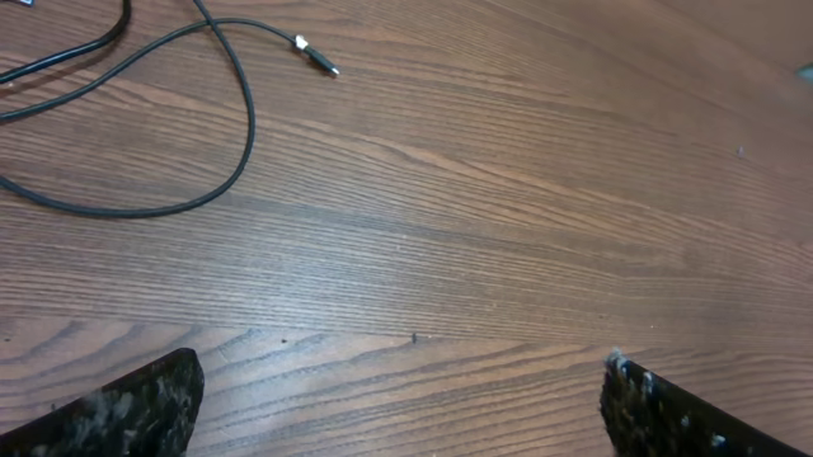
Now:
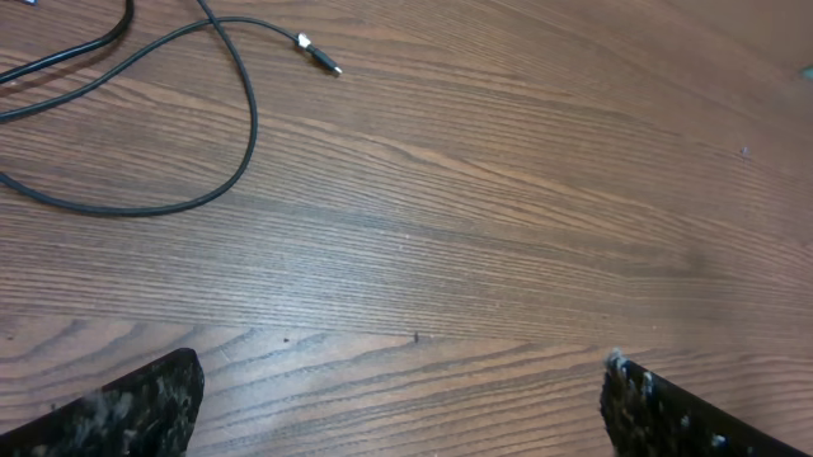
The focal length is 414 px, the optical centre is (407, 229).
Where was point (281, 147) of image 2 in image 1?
[278, 148]
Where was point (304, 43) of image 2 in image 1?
[301, 45]
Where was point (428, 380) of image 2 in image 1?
[426, 380]
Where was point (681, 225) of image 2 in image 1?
[678, 225]
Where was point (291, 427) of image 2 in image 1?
[289, 427]
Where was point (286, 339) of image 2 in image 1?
[284, 340]
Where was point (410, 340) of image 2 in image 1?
[408, 341]
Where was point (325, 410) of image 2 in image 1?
[323, 411]
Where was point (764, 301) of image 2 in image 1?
[760, 300]
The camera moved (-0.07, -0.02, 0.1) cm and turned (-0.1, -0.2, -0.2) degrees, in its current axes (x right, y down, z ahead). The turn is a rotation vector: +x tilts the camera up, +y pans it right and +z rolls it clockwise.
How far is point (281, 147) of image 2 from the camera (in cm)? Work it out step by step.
Match in image 1: (278, 148)
Lens distortion: small
With the camera's turn undone = (278, 148) rotated by (0.1, 0.2, 0.2) degrees = (280, 147)
Parallax in x = 280 - 281 = -1 px, too small to triangulate
Depth by eye ≈ 31.2 cm
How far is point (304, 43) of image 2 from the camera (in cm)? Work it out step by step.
Match in image 1: (301, 45)
Lens distortion: small
With the camera's turn undone = (301, 45) rotated by (0.1, 0.2, 0.2) degrees = (303, 44)
Parallax in x = 303 - 304 = -1 px, too small to triangulate
Depth by eye ≈ 33.6 cm
